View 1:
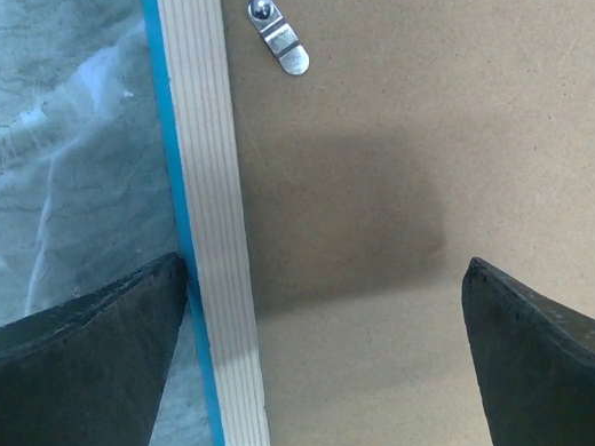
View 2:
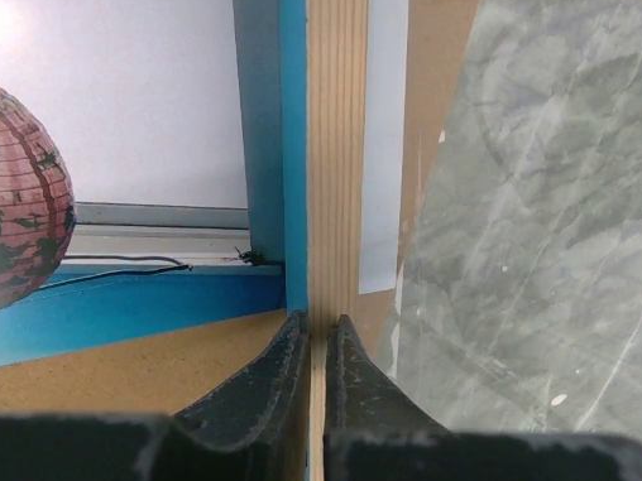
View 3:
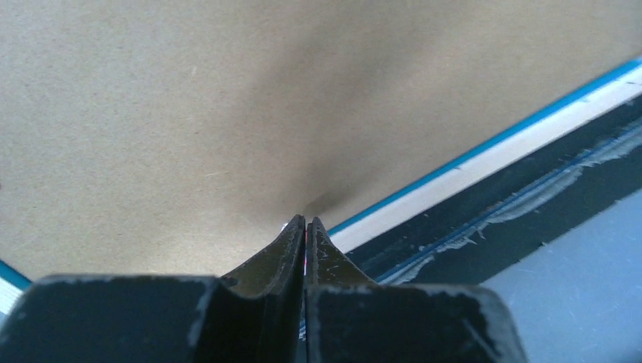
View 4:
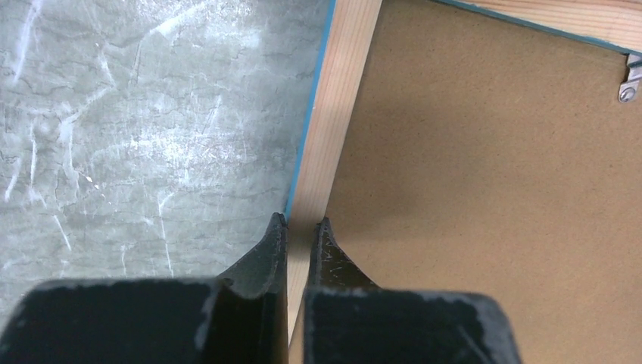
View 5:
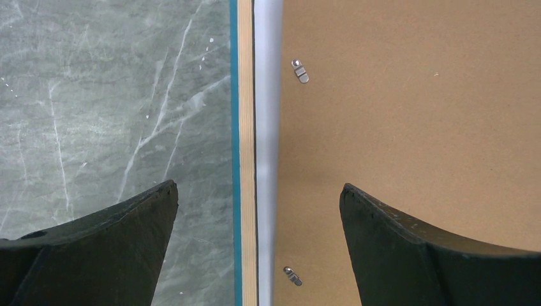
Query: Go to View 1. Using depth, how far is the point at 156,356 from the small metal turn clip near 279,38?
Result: approx. 93mm
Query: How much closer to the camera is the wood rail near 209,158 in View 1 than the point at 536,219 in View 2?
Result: 47mm
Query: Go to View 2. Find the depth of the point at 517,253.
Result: approx. 197mm
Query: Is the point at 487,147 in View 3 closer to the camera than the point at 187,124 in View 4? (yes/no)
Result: no
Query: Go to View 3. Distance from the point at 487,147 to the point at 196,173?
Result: approx. 153mm
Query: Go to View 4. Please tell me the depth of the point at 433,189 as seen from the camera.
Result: approx. 149mm
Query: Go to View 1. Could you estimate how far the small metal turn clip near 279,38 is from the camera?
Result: approx. 143mm
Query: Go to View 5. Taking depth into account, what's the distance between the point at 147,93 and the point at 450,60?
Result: approx. 262mm
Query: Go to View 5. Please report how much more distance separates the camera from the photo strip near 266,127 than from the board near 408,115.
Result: approx. 41mm
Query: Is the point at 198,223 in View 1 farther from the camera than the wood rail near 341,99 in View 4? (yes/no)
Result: yes
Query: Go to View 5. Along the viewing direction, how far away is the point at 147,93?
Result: approx. 240mm
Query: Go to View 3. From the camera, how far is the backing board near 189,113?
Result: approx. 142mm
